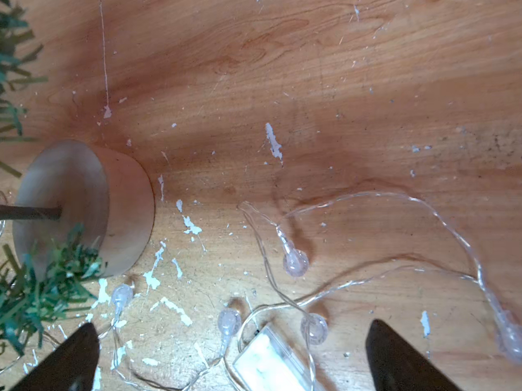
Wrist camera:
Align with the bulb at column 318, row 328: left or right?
right
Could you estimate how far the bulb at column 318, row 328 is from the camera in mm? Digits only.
179
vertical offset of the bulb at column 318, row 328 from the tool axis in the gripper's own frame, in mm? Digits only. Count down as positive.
73
